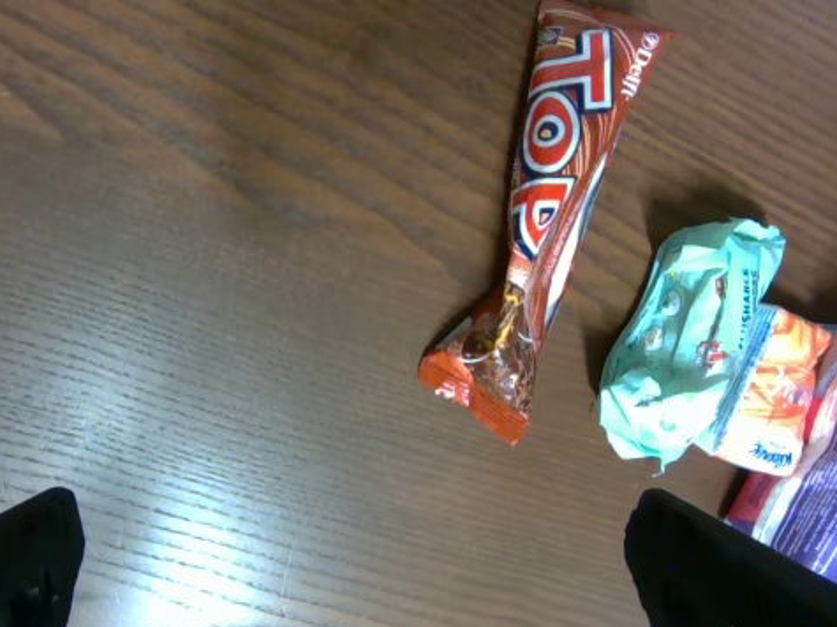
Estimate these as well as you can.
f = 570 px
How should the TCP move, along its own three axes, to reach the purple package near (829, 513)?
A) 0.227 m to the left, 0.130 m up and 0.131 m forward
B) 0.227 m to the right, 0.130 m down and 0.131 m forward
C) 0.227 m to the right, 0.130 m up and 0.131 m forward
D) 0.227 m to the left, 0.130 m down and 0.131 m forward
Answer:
B
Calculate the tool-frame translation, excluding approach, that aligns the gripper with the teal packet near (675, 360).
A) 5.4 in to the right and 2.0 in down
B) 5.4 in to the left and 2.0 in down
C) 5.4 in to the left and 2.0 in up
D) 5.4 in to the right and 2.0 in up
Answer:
A
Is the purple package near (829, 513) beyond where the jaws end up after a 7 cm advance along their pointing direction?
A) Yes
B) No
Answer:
A
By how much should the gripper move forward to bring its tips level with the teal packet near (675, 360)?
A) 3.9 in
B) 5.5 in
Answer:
B
